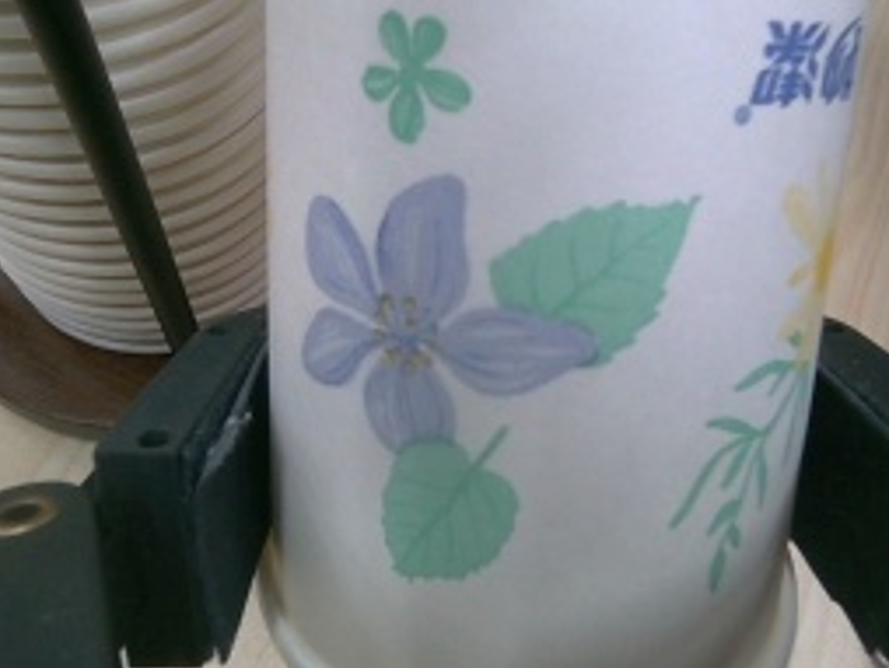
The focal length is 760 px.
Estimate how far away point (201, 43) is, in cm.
11.1
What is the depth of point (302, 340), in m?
0.063
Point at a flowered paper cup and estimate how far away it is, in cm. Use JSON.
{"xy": [565, 54], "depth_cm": 4.9}
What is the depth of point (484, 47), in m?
0.049
